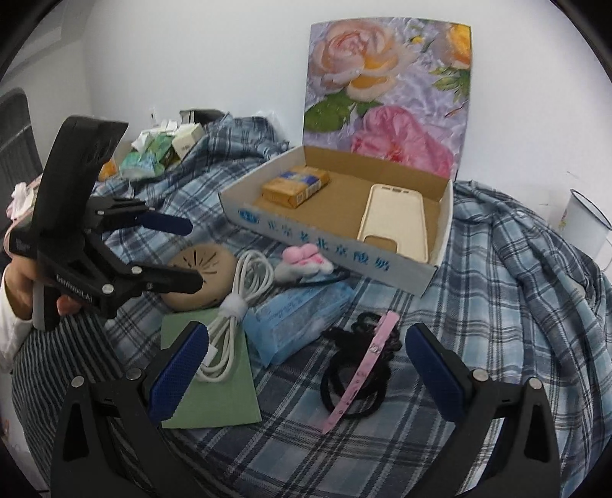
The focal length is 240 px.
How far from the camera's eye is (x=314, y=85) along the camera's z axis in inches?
14.04

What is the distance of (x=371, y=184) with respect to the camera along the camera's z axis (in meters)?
0.32

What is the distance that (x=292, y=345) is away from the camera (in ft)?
0.46

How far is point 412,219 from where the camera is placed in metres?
0.25

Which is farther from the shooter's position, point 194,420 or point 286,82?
point 286,82

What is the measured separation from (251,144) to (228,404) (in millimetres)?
448

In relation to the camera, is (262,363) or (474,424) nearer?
(474,424)

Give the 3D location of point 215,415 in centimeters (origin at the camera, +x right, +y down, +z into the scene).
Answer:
(-5.7, 10.0, 11.6)

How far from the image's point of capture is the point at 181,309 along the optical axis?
175 mm

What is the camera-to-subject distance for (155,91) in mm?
645

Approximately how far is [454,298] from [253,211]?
0.680 feet

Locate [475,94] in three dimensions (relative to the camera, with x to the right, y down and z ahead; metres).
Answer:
(0.276, -0.262, 0.238)

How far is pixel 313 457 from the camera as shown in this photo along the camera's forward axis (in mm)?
99

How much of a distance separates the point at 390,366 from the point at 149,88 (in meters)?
1.21

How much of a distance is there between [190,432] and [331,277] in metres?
0.15

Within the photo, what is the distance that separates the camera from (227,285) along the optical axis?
18.9 cm

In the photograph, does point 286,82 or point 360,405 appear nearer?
point 360,405
